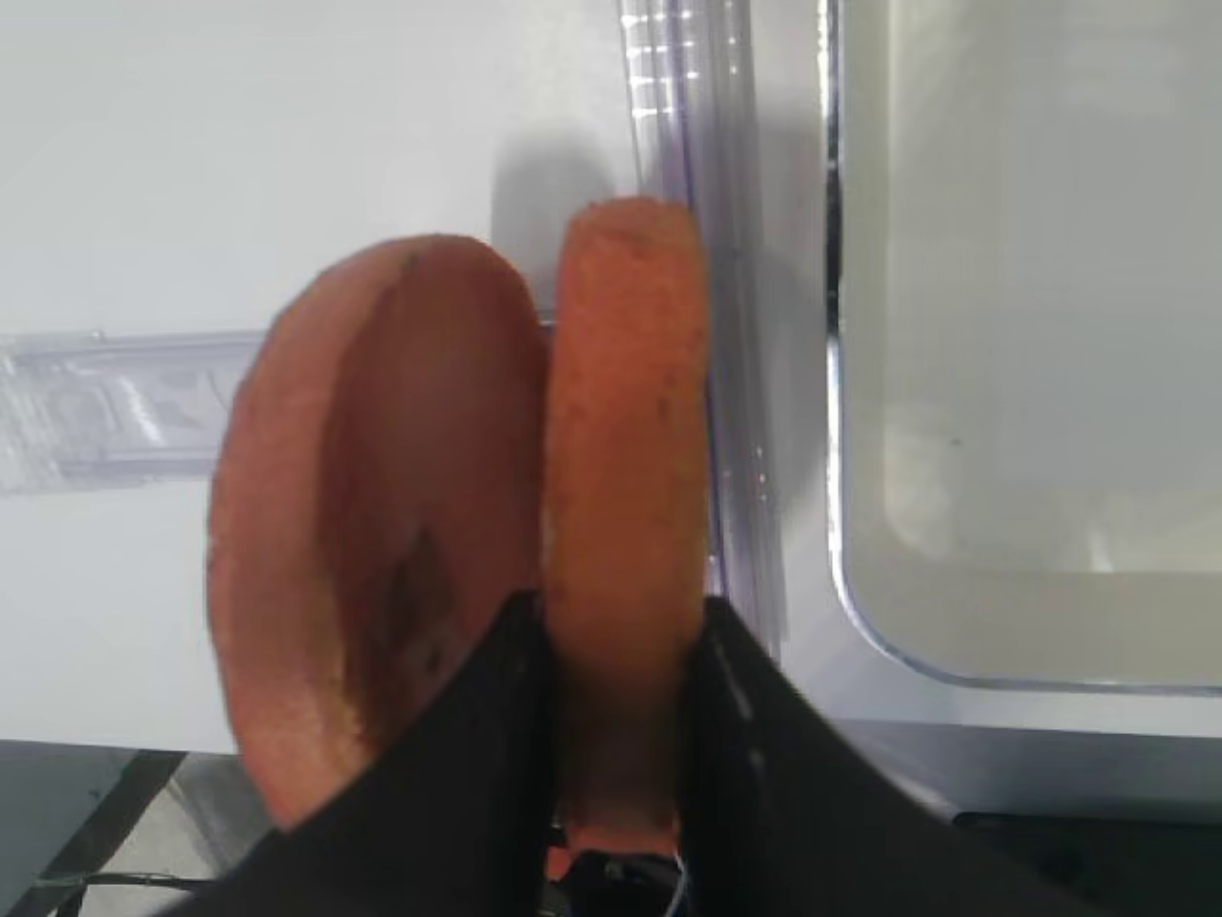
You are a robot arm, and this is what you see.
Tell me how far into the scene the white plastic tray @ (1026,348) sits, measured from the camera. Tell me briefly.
17.5 cm or so.

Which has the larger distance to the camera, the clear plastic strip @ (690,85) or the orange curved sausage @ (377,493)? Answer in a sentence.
The clear plastic strip sits farther back.

